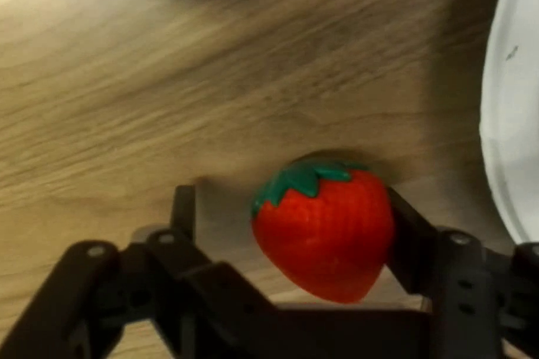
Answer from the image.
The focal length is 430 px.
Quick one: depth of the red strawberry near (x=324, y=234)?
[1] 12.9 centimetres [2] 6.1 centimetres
1
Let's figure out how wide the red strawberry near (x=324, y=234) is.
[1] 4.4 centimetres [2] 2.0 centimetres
1
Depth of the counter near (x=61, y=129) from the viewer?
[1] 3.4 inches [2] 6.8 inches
2
